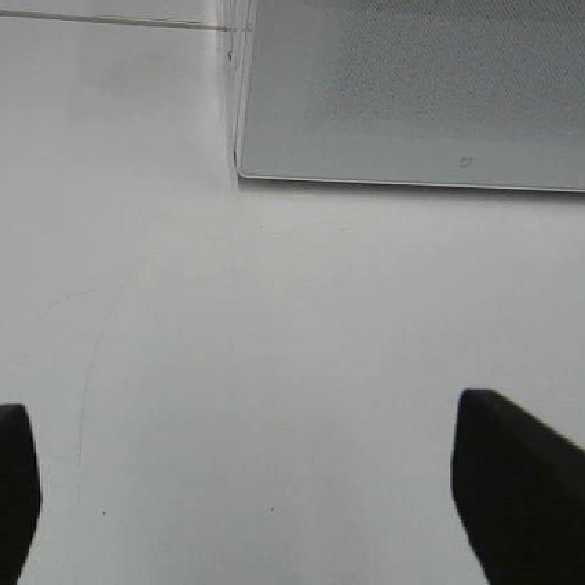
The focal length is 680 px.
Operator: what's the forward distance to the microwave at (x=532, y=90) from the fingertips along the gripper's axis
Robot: I'd say 0.382 meters.
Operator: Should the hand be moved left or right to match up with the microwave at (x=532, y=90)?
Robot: I'm going with right.
